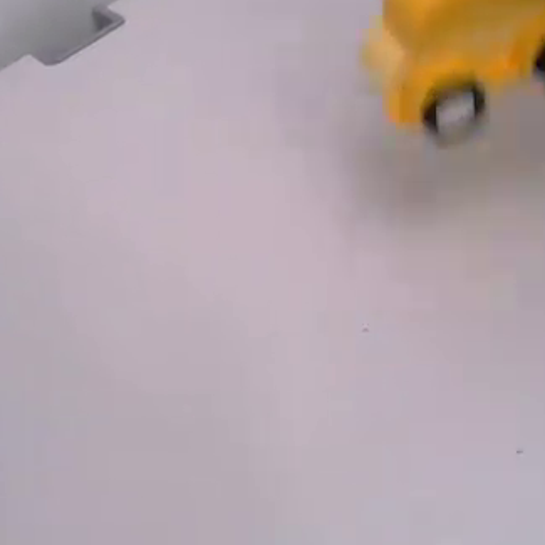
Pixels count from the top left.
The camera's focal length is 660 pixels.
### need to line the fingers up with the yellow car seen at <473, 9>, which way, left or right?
right

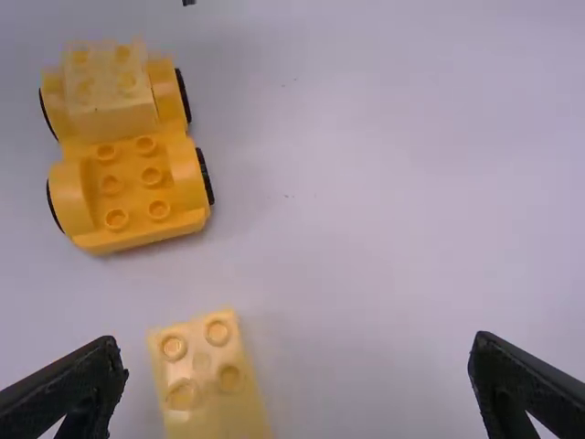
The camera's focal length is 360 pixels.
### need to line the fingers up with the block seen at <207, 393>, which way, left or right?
left

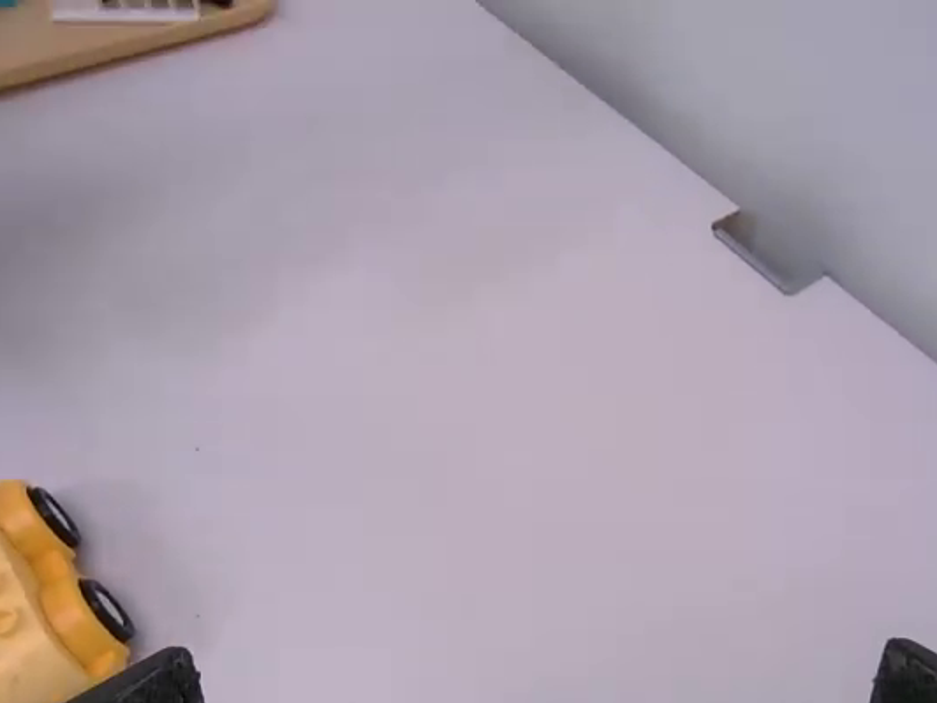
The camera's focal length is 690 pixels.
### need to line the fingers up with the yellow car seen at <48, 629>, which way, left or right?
left

